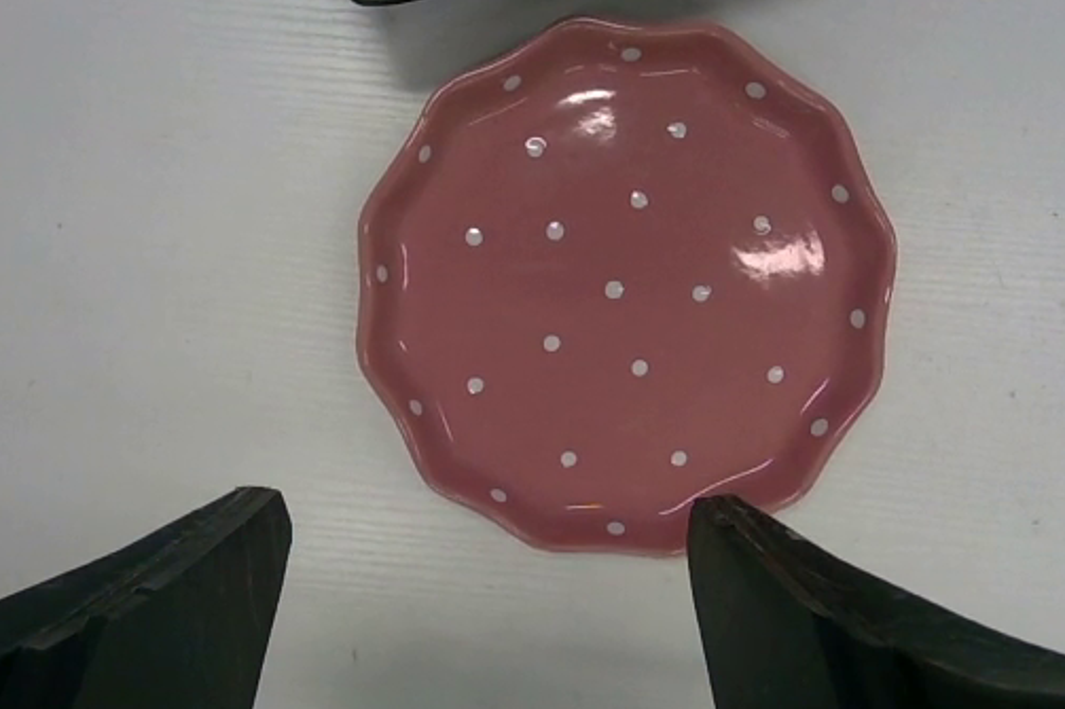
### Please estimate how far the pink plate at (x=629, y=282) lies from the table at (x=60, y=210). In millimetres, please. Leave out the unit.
221

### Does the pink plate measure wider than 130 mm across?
Yes.

